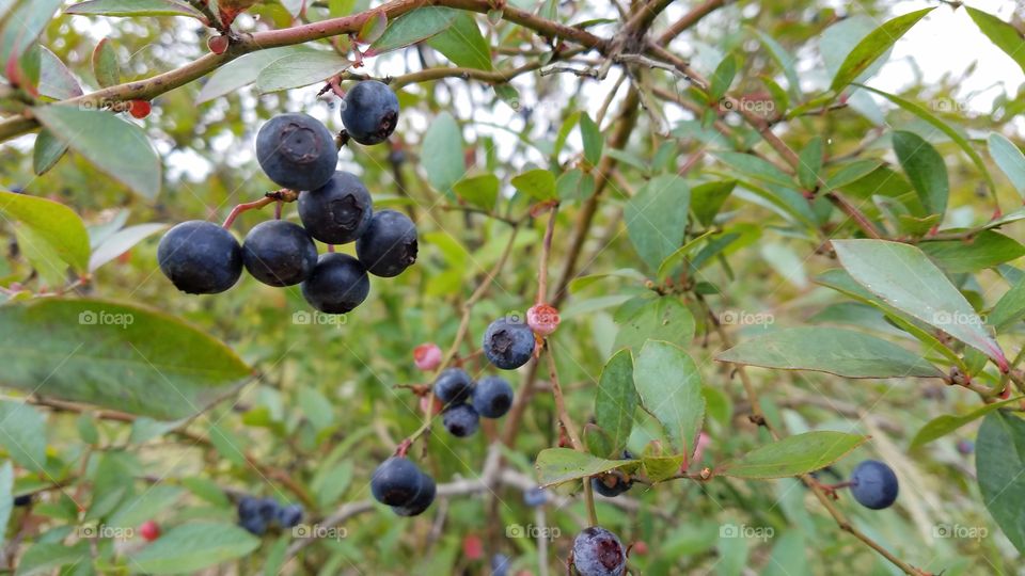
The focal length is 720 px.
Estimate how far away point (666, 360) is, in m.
0.10
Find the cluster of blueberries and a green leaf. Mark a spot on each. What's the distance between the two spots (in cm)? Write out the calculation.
Cluster of blueberries: at (319, 217), depth ≈ 9.4 cm
Green leaf: at (829, 354), depth ≈ 9.9 cm
Gap in the image plane ≈ 7.1 cm
Depth gap = 9.9 − 9.4 = 0.5 cm
Total distance = √(gap in the image plane² + depth gap²) = √(7.1² + 0.5²) = 7.1 cm
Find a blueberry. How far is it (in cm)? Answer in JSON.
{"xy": [200, 257], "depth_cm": 9.4}
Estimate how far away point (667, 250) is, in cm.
12.5
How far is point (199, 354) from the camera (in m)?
0.07
